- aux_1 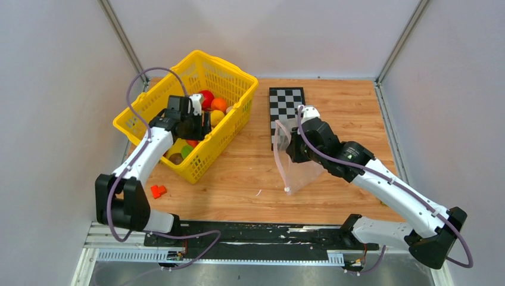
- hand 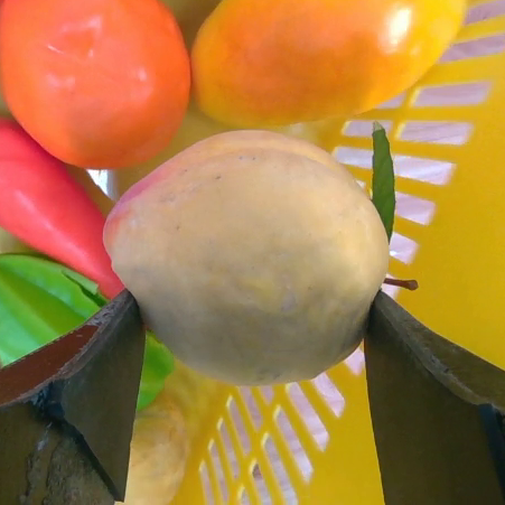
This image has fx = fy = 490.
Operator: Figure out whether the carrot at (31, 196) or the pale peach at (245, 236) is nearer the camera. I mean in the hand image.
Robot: the pale peach
